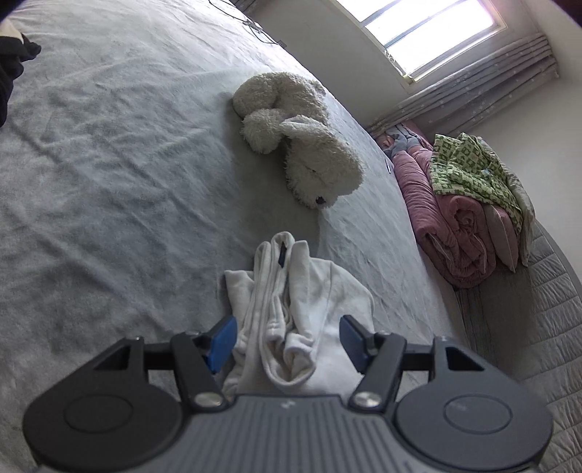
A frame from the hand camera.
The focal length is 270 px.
Compared to the spot at (204, 371), how much farther from the lens is the spot at (234, 124)? Tell me briefly. Answer: About 12.0 inches further away.
What depth would a depth sensor at the camera report for the spot at (461, 116)? Tell me briefly. Answer: Roughly 74.0 inches from the viewpoint.
Would you say the spot at (117, 155) or the spot at (484, 325) is farther from the camera? Tell me briefly. Answer: Looks like the spot at (484, 325).
Give me the range from the camera to the spot at (500, 302). Answer in a sentence. Answer: It's 37.5 inches away.
